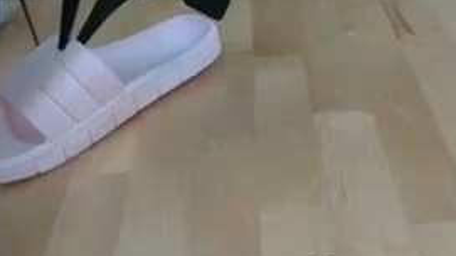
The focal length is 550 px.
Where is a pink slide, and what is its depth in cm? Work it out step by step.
Location: (76, 90)
Opposite edges: (49, 40), (110, 131)
Apparent size = sqrt((110 - 49)^2 + (131 - 40)^2) = 110 px
Actual size ≈ 8.6 cm
Distance = focal length * actual size / apparent size = 550 * 8.6 / 110 = 43.0 cm
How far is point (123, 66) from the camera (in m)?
0.45
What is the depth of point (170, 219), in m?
0.37
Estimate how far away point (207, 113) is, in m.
0.46
